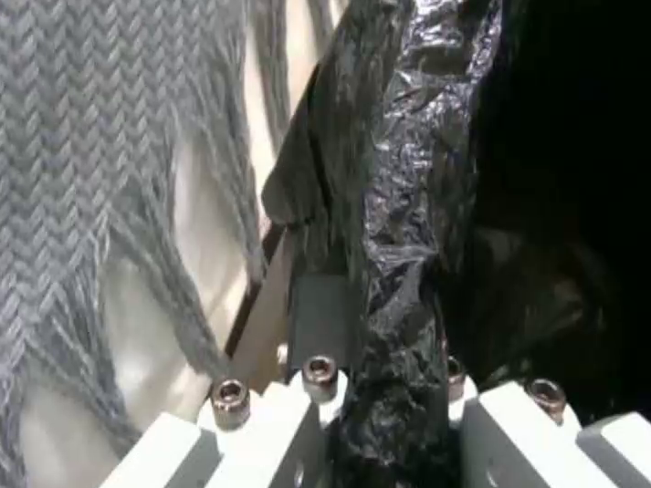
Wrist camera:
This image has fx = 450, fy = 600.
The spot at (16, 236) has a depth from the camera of 161 mm.
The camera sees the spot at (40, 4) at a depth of 161 mm.
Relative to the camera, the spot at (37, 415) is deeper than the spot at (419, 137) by 71 mm.
